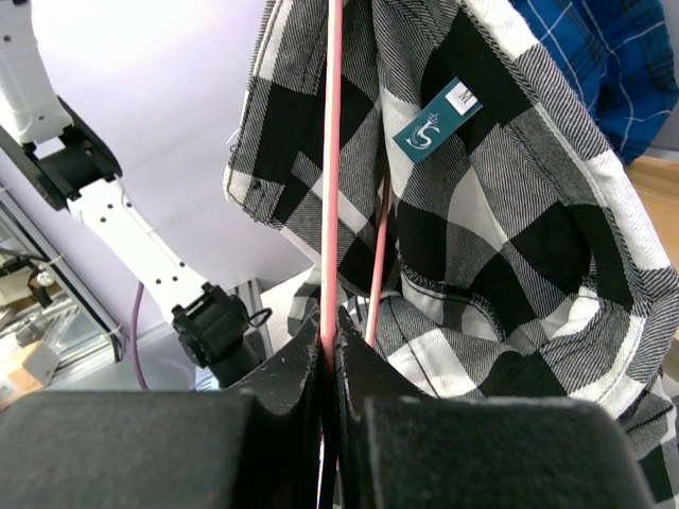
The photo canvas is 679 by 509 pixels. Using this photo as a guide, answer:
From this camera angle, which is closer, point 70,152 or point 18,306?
point 70,152

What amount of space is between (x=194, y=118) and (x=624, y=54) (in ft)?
2.23

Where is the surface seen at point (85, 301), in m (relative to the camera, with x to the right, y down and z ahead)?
(-0.479, 0.082, 0.777)

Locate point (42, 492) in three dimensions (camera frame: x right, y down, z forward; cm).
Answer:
(-2.1, 1.7, 2.9)

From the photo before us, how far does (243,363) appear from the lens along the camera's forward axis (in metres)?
0.55

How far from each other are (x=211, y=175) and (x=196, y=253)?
0.528 ft

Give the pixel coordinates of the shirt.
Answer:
(477,223)

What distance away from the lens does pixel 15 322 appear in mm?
1181

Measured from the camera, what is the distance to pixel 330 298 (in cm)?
11.6

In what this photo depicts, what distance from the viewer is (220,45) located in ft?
2.26

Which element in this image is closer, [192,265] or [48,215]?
[48,215]

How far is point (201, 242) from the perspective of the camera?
2.674ft

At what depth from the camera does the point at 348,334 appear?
11.4 cm

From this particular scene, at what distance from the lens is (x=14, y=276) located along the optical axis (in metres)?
1.15

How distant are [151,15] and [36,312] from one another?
948 millimetres

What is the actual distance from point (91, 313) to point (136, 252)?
0.38 metres

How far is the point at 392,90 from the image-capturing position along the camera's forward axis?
179mm

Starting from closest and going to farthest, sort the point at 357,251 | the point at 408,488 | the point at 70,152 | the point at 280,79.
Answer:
the point at 408,488
the point at 280,79
the point at 357,251
the point at 70,152

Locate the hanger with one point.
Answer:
[332, 159]
